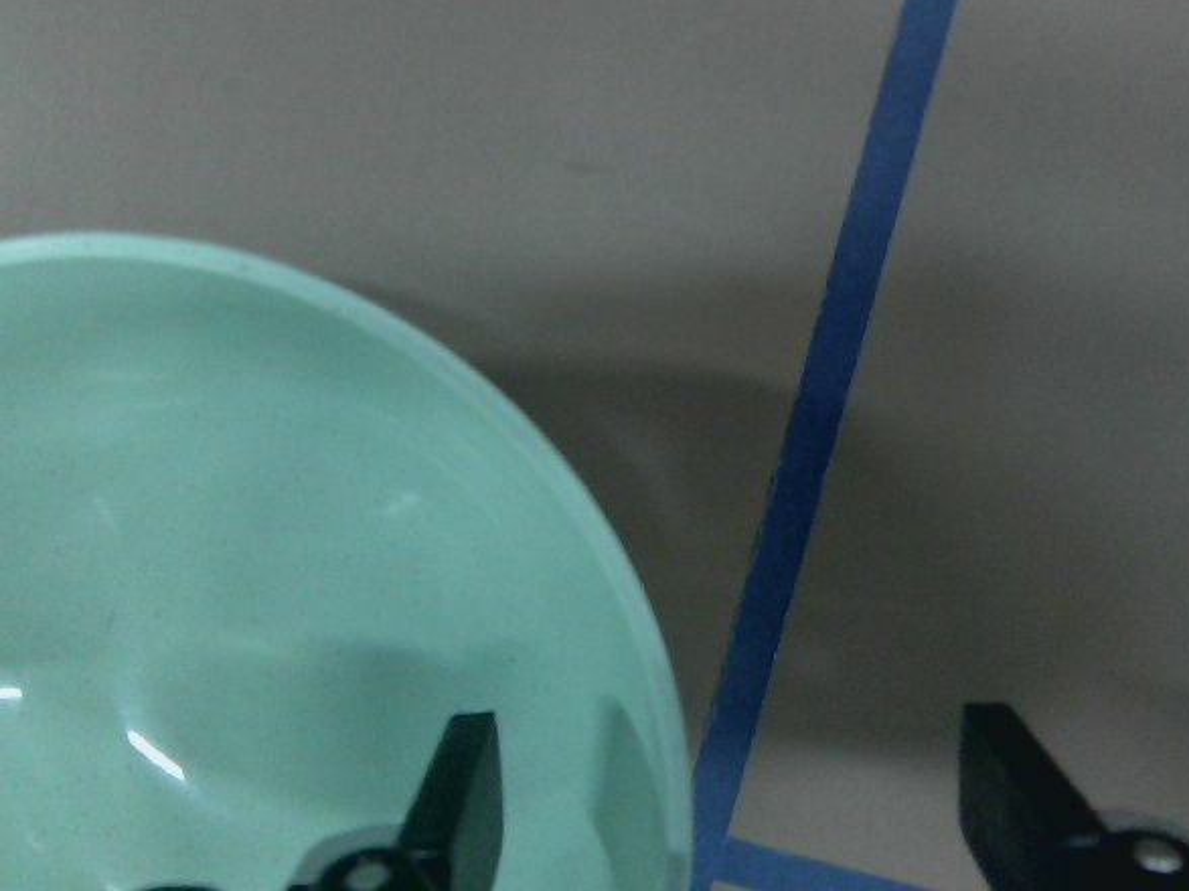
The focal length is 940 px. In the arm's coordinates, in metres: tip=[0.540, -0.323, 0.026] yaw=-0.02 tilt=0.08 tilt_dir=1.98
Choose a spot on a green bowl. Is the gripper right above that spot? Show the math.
Green bowl: at (294, 545)
Where the gripper would land: (721, 692)
Error right in the picture ≈ -0.081 m
Error up in the picture ≈ 0.032 m
Picture right, in the arm's axes = (cos(yaw), sin(yaw)) = (cos(-0.02), sin(-0.02)) = (1.000, -0.020)
Picture up, in the arm's axes = (-sin(yaw), cos(yaw)) = (0.020, 1.000)
Move = error right × picture right + error up × picture up = -0.081 × (1.000, -0.020) + 0.032 × (0.020, 1.000) = (-0.080, 0.034) m
New position = tip + move = (0.540, -0.323) + (-0.080, 0.034) = (0.460, -0.289) m
Length of the move = √((-0.080)² + 0.034²) = 0.087 m
Lined up (within 0.02 m)? 0.087 ≥ 0.02, so no
